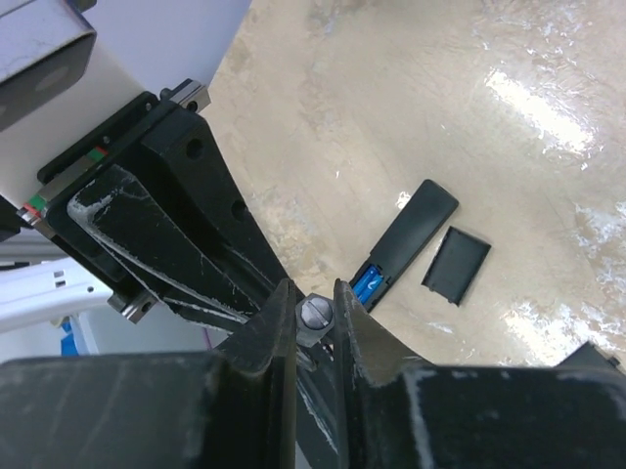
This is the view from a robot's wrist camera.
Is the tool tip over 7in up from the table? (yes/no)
yes
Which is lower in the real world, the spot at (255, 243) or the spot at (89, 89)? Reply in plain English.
It's the spot at (255, 243).
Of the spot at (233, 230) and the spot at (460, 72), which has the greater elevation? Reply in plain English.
It's the spot at (233, 230).
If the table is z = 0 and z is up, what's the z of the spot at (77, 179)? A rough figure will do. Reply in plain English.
Its height is 12in.
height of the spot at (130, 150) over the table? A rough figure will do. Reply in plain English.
Its height is 11in.
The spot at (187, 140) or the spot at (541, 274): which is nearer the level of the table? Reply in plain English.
The spot at (541, 274) is lower.
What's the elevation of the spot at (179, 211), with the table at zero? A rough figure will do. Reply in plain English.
Its height is 10in.
